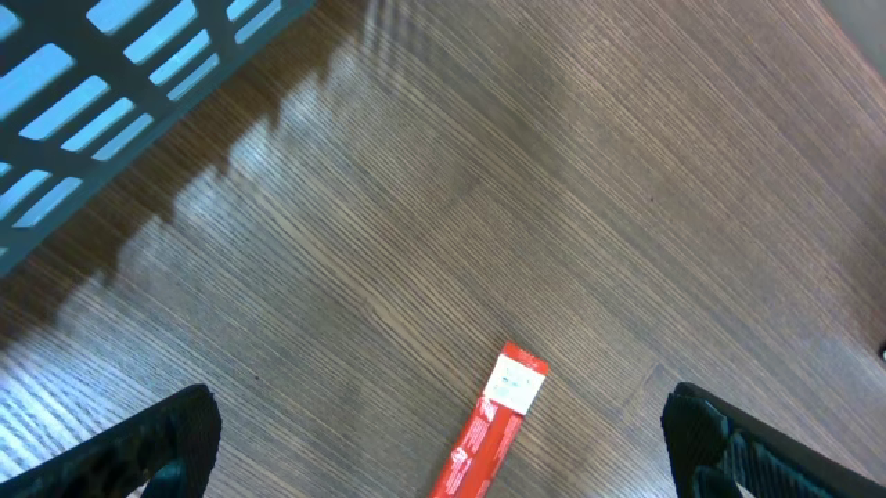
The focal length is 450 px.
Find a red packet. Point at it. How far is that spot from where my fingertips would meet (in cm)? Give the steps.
Where the fingertips would meet: pixel (439, 409), depth ≈ 9.5 cm
Red packet: pixel (492, 422), depth ≈ 25.0 cm
Ahead = object depth − fingertip depth = 25.0 − 9.5 = 15.5 cm
Right of the fingertips ≈ 2.8 cm
Down from the fingertips ≈ 6.2 cm
Distance = √(ahead² + right² + down²) = √(15.5² + 2.8² + 6.2²) = 16.9 cm
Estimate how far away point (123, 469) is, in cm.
6.8
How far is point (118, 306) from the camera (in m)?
0.220
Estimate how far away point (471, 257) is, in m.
0.259
